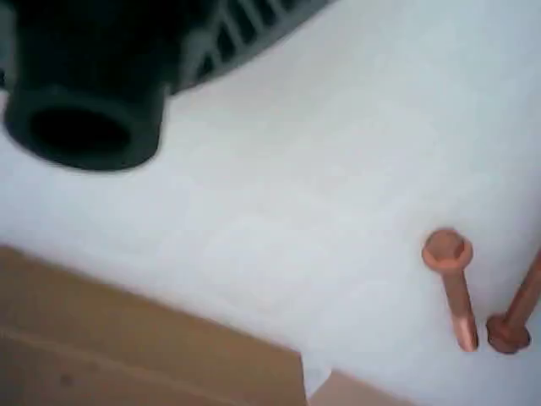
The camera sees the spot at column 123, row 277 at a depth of 28.7 cm.
